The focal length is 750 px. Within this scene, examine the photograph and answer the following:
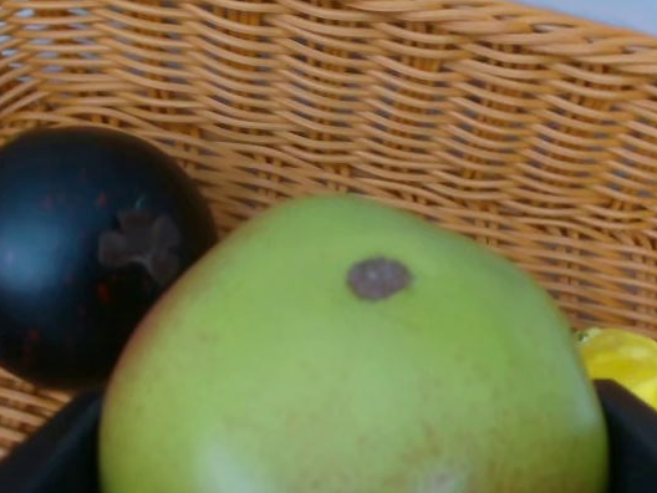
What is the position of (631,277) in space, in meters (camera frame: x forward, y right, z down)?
(0.235, 0.094, 0.009)

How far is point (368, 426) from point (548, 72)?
0.474ft

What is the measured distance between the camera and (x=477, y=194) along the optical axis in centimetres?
23.2

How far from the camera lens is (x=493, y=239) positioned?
0.232 metres

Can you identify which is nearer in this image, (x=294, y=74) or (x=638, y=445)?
(x=638, y=445)

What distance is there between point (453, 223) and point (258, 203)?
6.1 cm

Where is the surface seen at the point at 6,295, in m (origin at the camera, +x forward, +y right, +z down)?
(0.158, -0.067, 0.010)

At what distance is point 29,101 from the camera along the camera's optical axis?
221 mm

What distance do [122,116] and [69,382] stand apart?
0.296ft

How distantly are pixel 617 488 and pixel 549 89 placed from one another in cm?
12.7

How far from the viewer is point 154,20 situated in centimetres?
20.3

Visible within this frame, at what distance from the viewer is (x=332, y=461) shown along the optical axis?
0.274 ft

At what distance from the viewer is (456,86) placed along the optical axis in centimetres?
20.6

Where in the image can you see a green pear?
(350, 379)

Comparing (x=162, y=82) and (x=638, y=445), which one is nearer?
(x=638, y=445)

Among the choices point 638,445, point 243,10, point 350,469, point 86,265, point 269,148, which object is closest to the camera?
point 350,469

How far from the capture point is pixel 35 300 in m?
0.157

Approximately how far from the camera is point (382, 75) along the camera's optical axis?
0.206 meters
